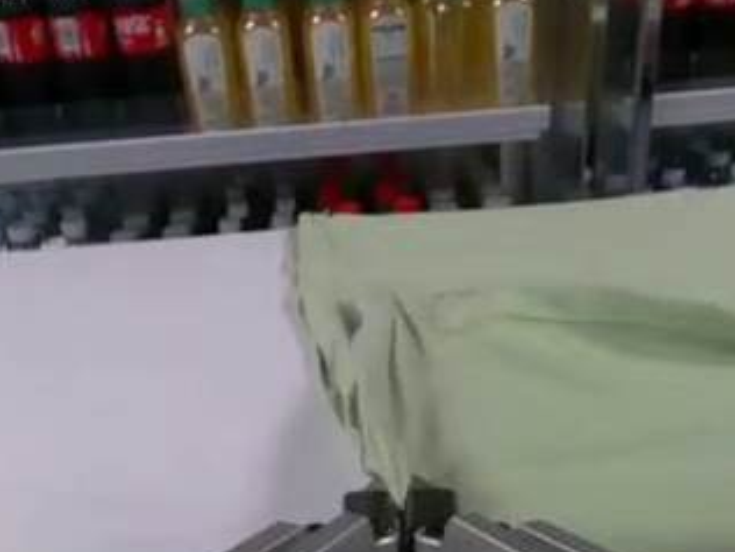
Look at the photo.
Checking: how far is the spot at pixel 573,282 from my camera right now? A rough figure will do.
About 35 centimeters.
depth check: the spot at pixel 222,443 beyond the spot at pixel 419,136?
No.
Checking: how far is the spot at pixel 177,175 from my camera right now? A rough figure will do.
About 118 centimeters.
closer one? the spot at pixel 77,420 / the spot at pixel 287,17
The spot at pixel 77,420.
I'd like the distance from the camera to the spot at pixel 498,422. A rough figure will do.
About 27 centimeters.
Can you measure the spot at pixel 419,136 to the spot at pixel 222,443? A rough figure will do.
About 71 centimeters.
Please compute the straight-line distance between the spot at pixel 77,420 and the spot at pixel 573,282. A rough figure will do.
About 22 centimeters.
